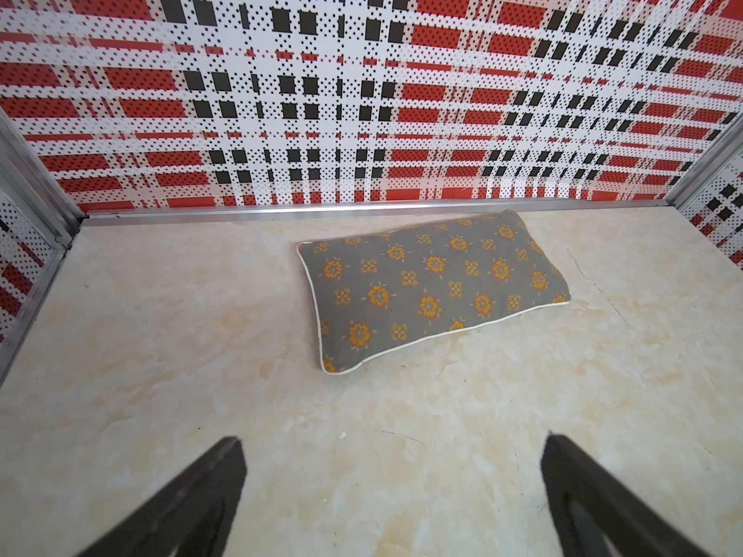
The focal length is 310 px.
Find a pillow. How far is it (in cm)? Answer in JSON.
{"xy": [416, 283], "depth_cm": 38.5}
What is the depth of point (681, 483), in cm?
34.9
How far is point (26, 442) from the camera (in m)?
0.283
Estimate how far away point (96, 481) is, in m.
0.275
